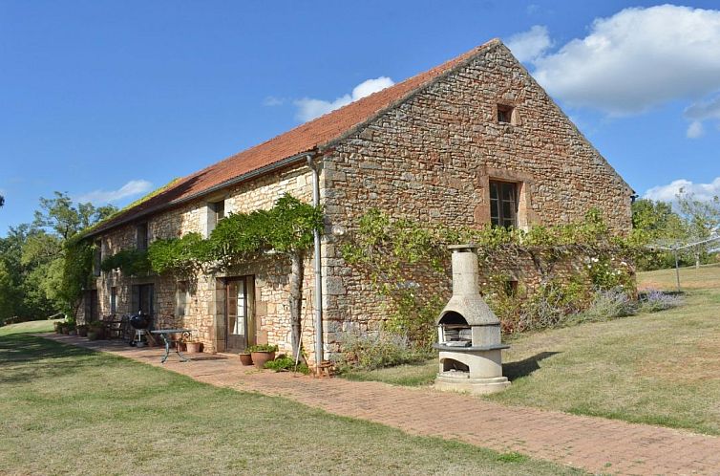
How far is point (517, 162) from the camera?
13984mm

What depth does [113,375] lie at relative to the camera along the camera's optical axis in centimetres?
1084

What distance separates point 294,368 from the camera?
428 inches

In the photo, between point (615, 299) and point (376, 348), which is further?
point (615, 299)

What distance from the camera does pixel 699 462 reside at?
4887 mm

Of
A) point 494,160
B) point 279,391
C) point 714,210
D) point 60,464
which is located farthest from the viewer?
point 714,210

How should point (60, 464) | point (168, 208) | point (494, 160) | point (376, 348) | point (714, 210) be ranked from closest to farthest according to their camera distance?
1. point (60, 464)
2. point (376, 348)
3. point (494, 160)
4. point (168, 208)
5. point (714, 210)

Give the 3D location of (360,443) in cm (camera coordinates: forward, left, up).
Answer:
(564, 0, -198)

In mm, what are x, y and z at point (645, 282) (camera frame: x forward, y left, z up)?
(23688, -11539, -1792)

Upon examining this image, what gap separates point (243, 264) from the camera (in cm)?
1288

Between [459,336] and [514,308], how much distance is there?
14.7ft

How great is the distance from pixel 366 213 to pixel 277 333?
9.79 feet

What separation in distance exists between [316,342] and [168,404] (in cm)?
311

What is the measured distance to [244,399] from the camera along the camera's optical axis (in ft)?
26.7

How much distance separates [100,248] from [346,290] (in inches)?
601

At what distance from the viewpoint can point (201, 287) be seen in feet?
47.6

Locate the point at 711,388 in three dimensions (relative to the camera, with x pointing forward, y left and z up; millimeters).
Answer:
(6922, -4149, -1773)

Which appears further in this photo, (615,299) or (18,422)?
(615,299)

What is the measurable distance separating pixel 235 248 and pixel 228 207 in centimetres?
175

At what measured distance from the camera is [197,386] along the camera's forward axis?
9.30m

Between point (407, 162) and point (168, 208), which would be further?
point (168, 208)

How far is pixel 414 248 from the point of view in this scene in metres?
11.5

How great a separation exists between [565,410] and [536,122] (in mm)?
9363
